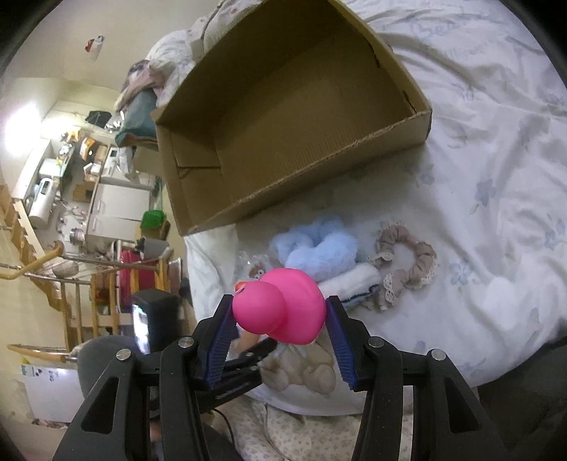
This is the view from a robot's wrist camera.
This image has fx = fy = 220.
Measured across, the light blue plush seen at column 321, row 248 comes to 6 cm.
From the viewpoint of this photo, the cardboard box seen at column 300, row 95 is 22 cm away.
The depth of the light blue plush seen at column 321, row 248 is 16 cm.
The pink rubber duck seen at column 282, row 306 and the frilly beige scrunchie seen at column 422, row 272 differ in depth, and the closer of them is the pink rubber duck.
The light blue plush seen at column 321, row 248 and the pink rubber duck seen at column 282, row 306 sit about 7 cm from each other.
